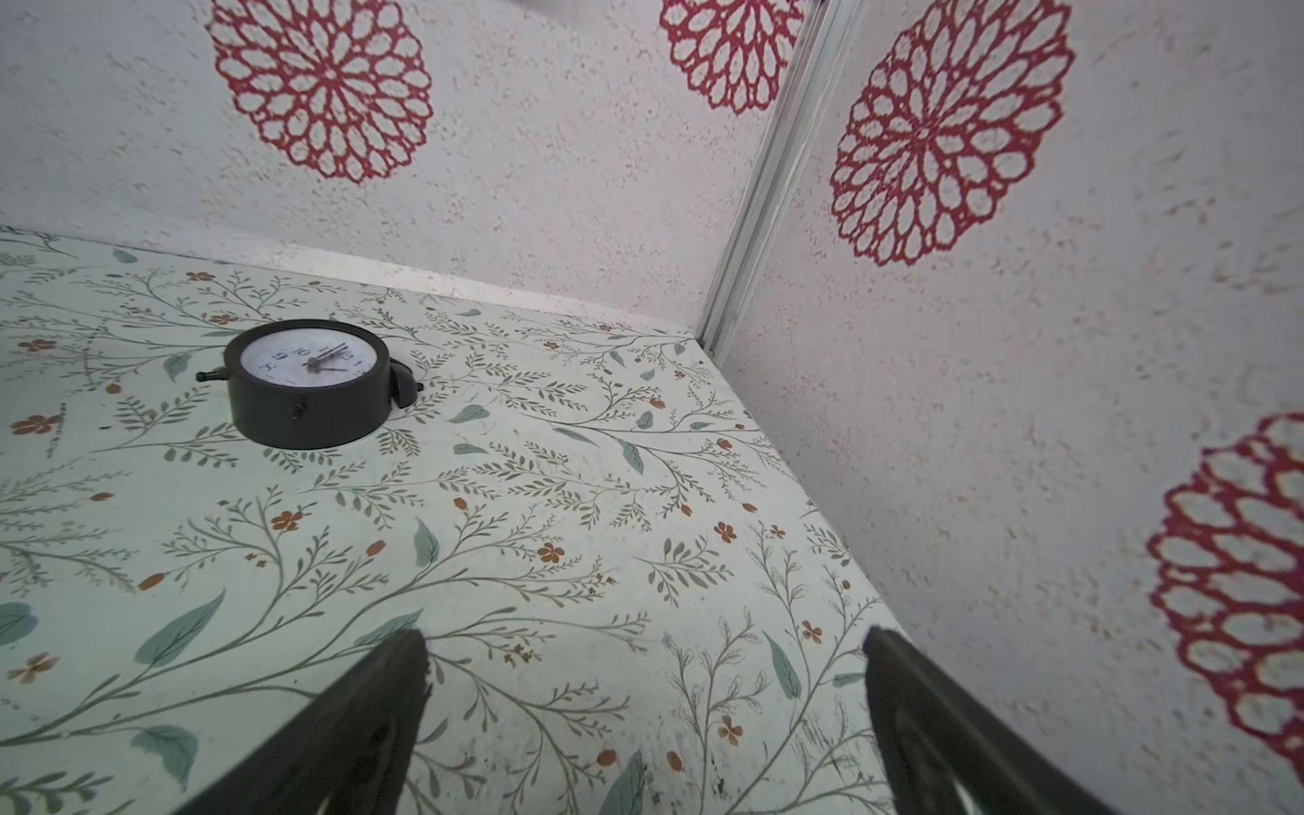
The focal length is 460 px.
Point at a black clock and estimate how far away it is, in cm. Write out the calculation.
Position in the image: (278, 377)
Endpoints: (263, 324), (355, 439)
Apparent size = √((355 - 263)² + (439 - 324)²) = 147 px
Real size ≈ 9.5 cm
Depth = focal length · real size / apparent size = 460 · 9.5 / 147 = 29.7 cm
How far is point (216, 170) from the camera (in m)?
0.427
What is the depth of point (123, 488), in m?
0.228
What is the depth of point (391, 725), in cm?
8.2
